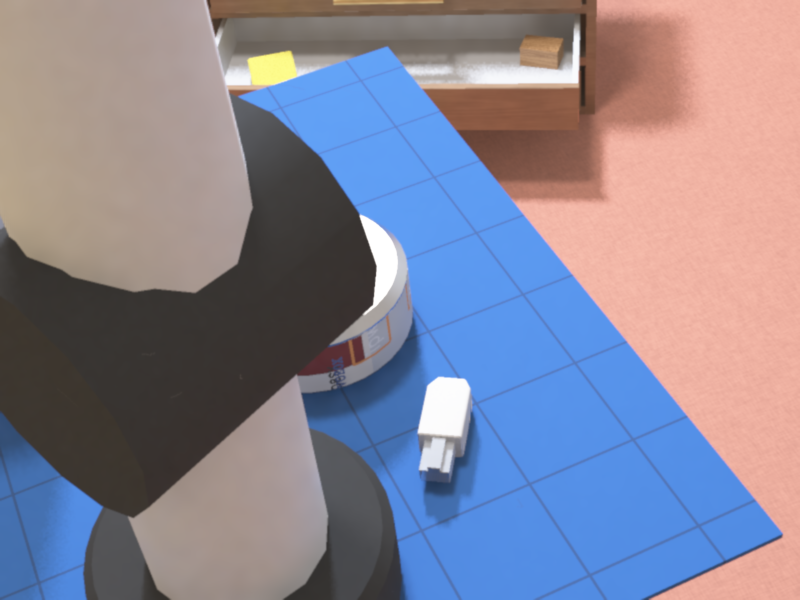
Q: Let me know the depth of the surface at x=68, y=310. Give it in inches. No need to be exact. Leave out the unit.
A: 13
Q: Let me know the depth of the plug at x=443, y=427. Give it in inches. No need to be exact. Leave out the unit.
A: 20
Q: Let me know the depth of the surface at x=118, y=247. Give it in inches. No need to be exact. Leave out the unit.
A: 12
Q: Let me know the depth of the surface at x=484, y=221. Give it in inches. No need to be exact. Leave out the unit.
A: 24
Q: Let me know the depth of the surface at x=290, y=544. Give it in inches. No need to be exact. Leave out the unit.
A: 17
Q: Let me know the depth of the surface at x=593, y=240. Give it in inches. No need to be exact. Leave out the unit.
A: 75
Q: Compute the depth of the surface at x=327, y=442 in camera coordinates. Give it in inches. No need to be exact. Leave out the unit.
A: 19
